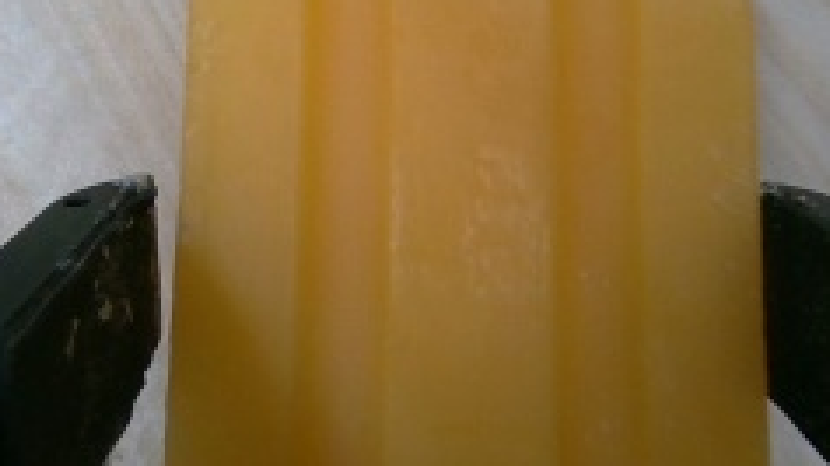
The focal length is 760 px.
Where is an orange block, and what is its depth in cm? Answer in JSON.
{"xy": [471, 229], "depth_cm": 7.7}
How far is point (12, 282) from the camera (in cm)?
6.8
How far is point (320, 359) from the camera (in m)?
0.076
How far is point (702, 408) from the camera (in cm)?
7.5
